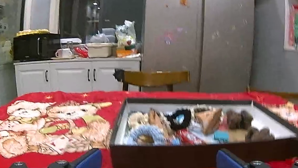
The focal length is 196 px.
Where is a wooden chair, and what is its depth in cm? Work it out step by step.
Pixel: (156, 78)
Opposite edges: (116, 79), (189, 81)
Span in the image = √((189 − 116)² + (81 − 79)²) = 73 px
True span ≈ 44.7 cm
Distance from the camera = focal length × true span / span in the image = 196 × 44.7 / 73 = 120.0 cm
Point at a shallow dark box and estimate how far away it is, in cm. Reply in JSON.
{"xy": [160, 158], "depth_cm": 24.7}
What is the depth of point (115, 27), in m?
1.93
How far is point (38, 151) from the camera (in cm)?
26.5
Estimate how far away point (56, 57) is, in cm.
174.6
